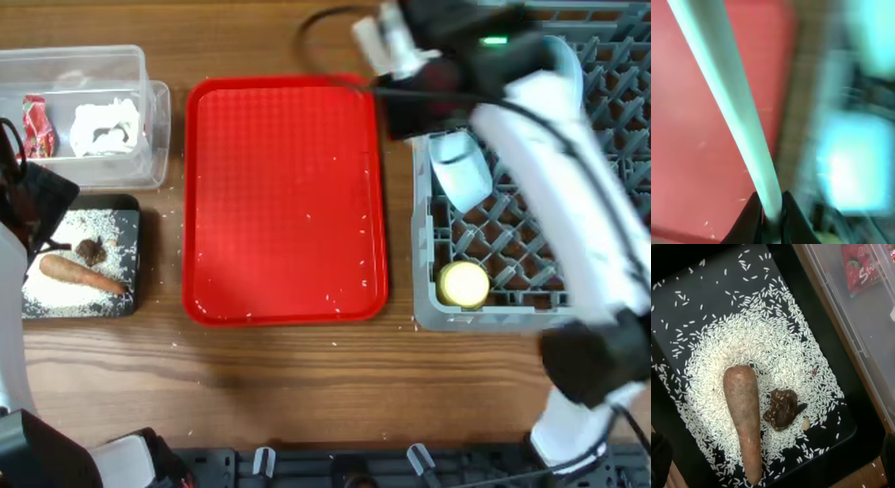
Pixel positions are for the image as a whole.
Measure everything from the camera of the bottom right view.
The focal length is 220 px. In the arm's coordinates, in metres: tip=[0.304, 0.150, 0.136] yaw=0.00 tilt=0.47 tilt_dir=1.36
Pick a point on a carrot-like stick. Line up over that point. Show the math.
Carrot-like stick: at (744, 414)
Where the gripper would land: (761, 397)
Gap right in the image: about -0.017 m
Gap up in the image: about -0.012 m
Image right, in the arm's axes = (cos(yaw), sin(yaw)) = (cos(0.00), sin(0.00)) = (1.000, 0.000)
Image up, in the arm's axes = (-sin(yaw), cos(yaw)) = (0.000, 1.000)
Move = gap right * image right + gap up * image up = -0.017 * (1.000, 0.000) + (-0.012) * (0.000, 1.000) = (-0.017, -0.012) m
Target = tip + move = (0.304, 0.150) + (-0.017, -0.012) = (0.287, 0.138) m
Length of the move = sqrt((-0.017)^2 + (-0.012)^2) = 0.021 m
Already lined up (within 0.02 m)? 0.021 >= 0.02, so no
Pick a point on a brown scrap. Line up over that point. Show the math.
Brown scrap: at (783, 409)
Where the gripper would land: (761, 397)
Gap right in the image: about 0.022 m
Gap up in the image: about -0.009 m
Image right, in the arm's axes = (cos(yaw), sin(yaw)) = (cos(0.00), sin(0.00)) = (1.000, 0.000)
Image up, in the arm's axes = (-sin(yaw), cos(yaw)) = (0.000, 1.000)
Move = gap right * image right + gap up * image up = 0.022 * (1.000, 0.000) + (-0.009) * (0.000, 1.000) = (0.022, -0.009) m
Target = tip + move = (0.304, 0.150) + (0.022, -0.009) = (0.326, 0.141) m
Length of the move = sqrt(0.022^2 + (-0.009)^2) = 0.024 m
Already lined up (within 0.02 m)? 0.024 >= 0.02, so no
